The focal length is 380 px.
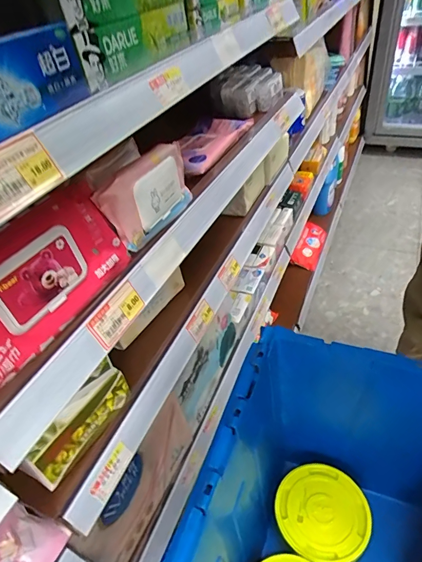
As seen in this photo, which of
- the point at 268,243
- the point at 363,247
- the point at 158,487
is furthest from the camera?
the point at 363,247

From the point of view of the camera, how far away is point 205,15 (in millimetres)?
498

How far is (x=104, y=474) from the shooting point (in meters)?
0.451

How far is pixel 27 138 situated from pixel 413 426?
59.0 cm

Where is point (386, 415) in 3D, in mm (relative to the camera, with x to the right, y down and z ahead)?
(256, 196, 560)

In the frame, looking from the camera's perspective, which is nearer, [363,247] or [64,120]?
[64,120]

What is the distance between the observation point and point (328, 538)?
1.848 ft

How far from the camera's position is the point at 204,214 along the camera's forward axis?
548 millimetres

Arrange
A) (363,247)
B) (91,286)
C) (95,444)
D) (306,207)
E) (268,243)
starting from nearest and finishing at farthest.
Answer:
(91,286)
(95,444)
(268,243)
(306,207)
(363,247)

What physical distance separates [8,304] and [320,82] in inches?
51.23

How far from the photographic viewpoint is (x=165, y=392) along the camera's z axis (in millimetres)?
546

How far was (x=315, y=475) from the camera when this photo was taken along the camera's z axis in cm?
63.2

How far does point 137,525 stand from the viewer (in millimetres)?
622

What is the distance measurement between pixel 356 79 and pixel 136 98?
2.614m

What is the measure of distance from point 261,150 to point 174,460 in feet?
1.947

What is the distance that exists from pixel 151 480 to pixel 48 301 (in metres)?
0.430

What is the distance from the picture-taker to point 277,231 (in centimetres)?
117.7

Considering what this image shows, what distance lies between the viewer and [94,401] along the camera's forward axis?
44.5 cm

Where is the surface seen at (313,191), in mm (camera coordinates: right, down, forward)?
(400, -350, 1495)

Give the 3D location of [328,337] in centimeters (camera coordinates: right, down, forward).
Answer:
(49.7, 23.8, 162.3)

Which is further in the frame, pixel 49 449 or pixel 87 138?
pixel 49 449

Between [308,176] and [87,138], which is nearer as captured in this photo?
[87,138]

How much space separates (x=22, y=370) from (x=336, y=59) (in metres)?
1.663
